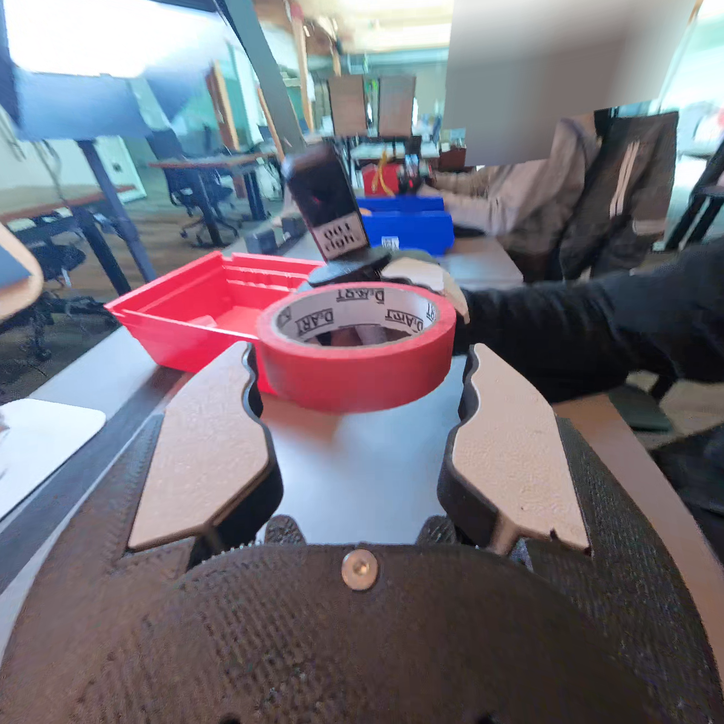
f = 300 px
Q: how far is pixel <59, 507> from pixel <640, 599> in real life
A: 42.5 centimetres
Q: Please compute the straight-line distance between pixel <190, 501> and pixel <110, 256>.
A: 260.2 centimetres
Q: What distance is pixel <656, 565> from the camera at?
A: 5.4 centimetres
